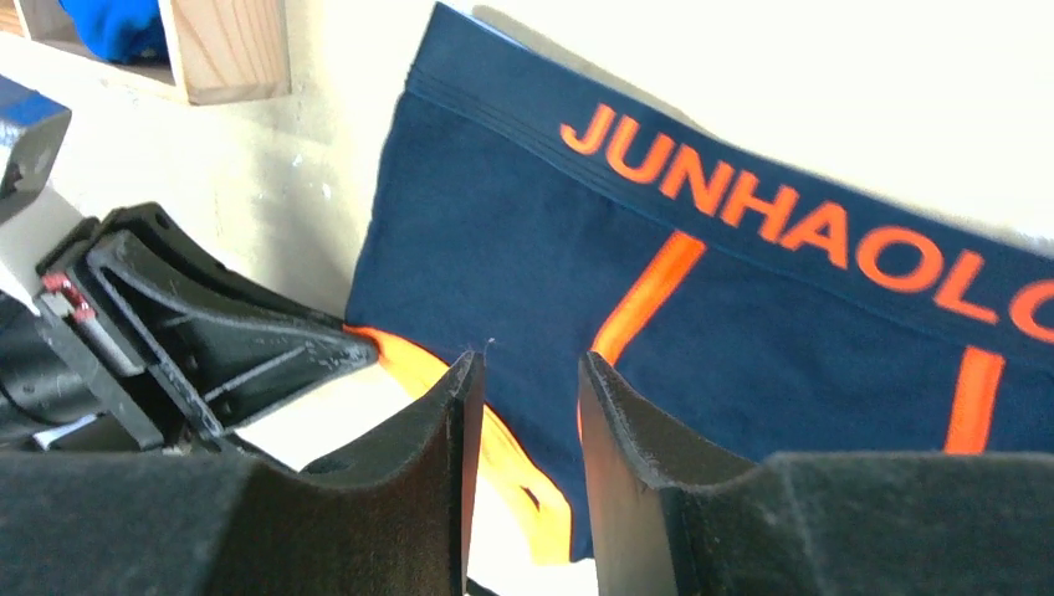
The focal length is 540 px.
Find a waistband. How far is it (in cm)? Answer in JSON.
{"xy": [960, 286], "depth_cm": 14.8}
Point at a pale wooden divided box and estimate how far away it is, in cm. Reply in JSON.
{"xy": [229, 49], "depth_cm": 21.5}
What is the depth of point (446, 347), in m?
0.254
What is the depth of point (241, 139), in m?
0.278
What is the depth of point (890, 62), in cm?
14.0
